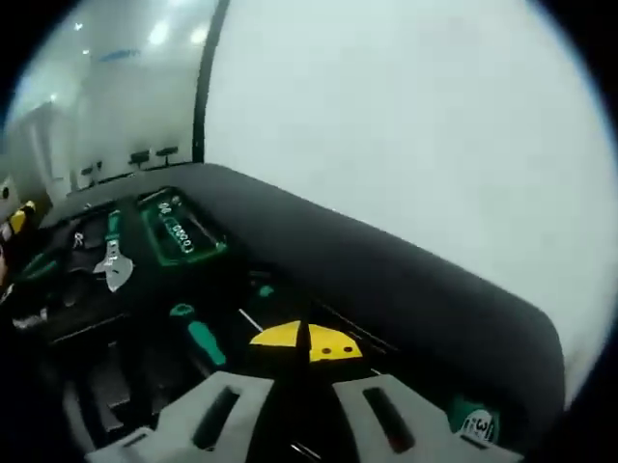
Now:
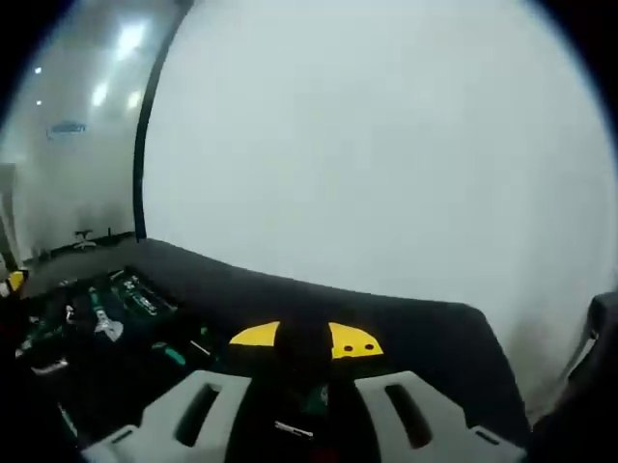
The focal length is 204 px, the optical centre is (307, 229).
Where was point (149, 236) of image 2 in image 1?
[207, 162]
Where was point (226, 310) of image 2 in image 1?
[303, 261]
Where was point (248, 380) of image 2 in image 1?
on the gripper
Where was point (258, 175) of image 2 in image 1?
[361, 95]
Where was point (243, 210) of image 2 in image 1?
[335, 136]
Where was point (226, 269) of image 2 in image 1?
[299, 205]
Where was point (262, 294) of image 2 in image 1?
[350, 245]
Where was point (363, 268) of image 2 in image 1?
[473, 240]
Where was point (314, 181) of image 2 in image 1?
[436, 116]
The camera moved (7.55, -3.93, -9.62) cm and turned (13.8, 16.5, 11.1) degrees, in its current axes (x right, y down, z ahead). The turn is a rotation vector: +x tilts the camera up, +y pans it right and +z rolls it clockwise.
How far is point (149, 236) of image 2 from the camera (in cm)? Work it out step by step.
Match in image 1: (207, 162)
Lens distortion: too large to triangulate
Depth ≈ 75.5 cm
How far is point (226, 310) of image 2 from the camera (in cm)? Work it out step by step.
Match in image 1: (303, 261)
Lens distortion: too large to triangulate
Depth ≈ 28.2 cm
